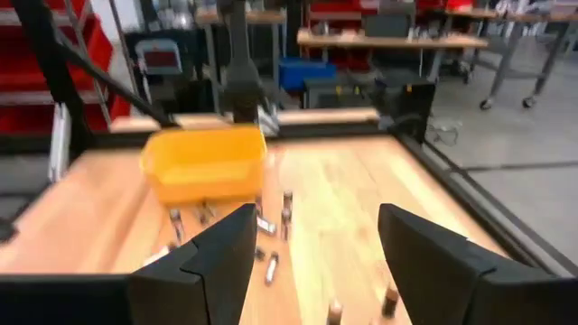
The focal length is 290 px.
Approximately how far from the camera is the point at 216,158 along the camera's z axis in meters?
0.585

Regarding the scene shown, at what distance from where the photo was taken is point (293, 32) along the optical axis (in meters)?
3.044

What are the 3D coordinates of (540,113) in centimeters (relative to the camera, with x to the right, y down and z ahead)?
(292.1, -59.4, 338.7)

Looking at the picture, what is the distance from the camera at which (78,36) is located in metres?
1.249

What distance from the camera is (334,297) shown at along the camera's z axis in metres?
0.354

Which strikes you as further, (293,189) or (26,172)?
(26,172)

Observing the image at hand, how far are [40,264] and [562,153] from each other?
3.438m

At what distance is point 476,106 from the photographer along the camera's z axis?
11.665 ft

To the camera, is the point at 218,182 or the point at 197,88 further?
the point at 197,88

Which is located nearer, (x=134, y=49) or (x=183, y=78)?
(x=134, y=49)

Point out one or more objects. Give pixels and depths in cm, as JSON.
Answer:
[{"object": "yellow tray", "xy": [205, 162], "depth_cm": 58.6}]

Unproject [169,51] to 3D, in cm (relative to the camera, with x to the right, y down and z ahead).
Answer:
(-97.5, -90.8, 233.5)

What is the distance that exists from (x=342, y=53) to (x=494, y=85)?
1.777m

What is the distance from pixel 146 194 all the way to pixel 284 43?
9.336ft

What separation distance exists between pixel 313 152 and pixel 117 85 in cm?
44.1

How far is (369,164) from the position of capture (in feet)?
2.051

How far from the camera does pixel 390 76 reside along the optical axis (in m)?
2.571

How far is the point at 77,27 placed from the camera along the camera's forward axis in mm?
1241
